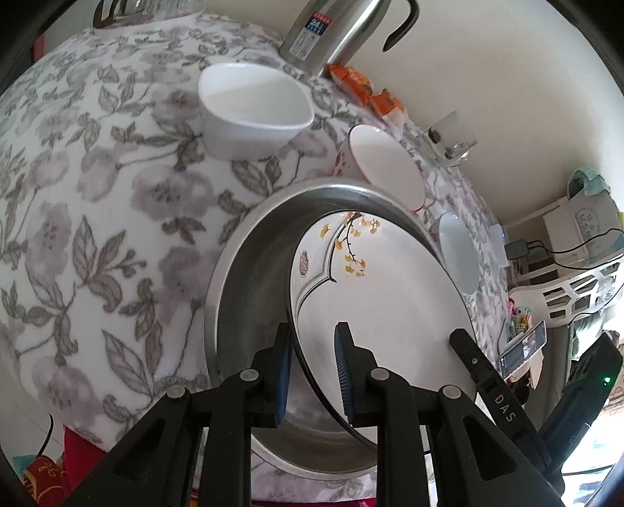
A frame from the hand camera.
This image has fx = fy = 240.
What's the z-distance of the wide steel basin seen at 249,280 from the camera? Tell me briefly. About 0.142 m from the camera.
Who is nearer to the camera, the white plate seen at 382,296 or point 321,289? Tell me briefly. Closer: point 321,289
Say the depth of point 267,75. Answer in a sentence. It's 0.193 m away.
